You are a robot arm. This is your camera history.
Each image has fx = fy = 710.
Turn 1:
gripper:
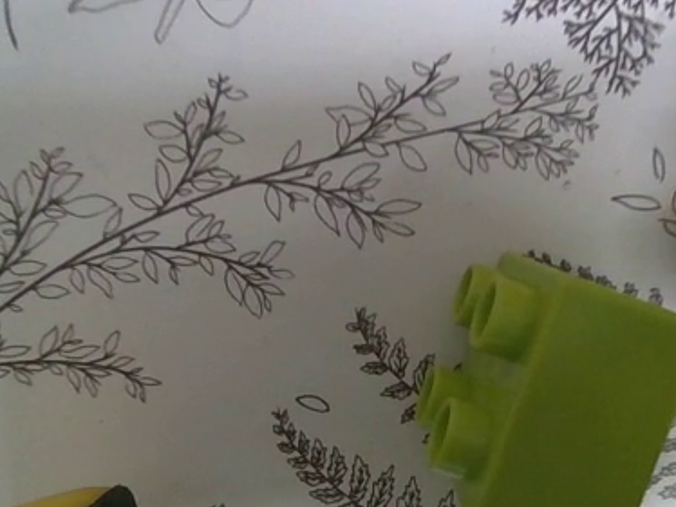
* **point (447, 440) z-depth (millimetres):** 90
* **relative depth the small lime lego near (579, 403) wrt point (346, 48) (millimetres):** -23
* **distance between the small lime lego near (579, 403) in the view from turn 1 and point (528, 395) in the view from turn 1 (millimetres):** 6
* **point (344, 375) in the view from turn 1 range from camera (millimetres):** 110
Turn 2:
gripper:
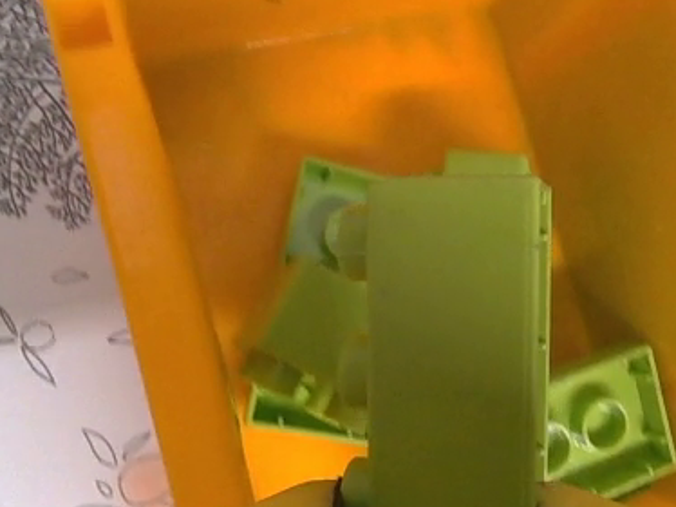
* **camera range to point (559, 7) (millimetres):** 168
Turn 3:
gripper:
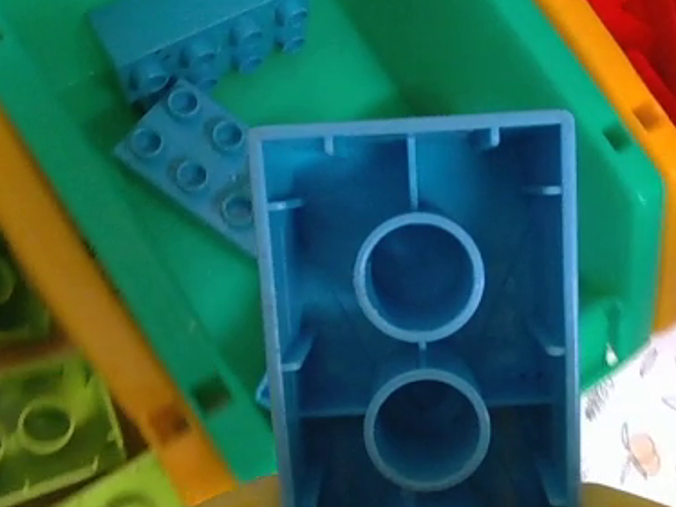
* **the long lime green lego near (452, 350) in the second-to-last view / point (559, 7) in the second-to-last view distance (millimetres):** 121
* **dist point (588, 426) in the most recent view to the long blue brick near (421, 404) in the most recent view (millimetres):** 171
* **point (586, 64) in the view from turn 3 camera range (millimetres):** 171
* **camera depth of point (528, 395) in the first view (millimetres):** 82
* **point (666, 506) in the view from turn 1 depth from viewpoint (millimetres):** 111
